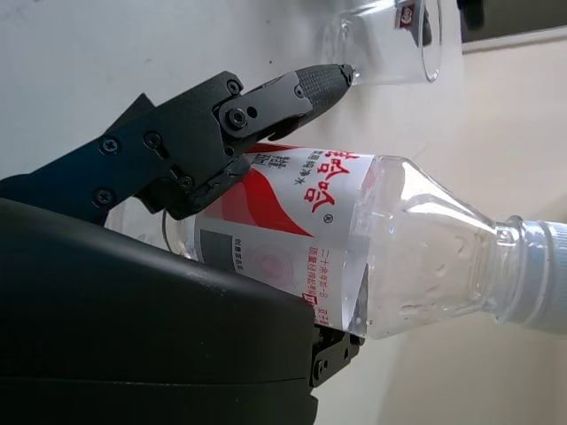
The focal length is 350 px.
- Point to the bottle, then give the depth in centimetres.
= (x=417, y=258), 9.1 cm
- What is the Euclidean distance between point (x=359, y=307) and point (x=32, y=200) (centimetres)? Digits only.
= 7.8
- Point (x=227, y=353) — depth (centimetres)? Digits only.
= 6.6
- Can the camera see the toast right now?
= No
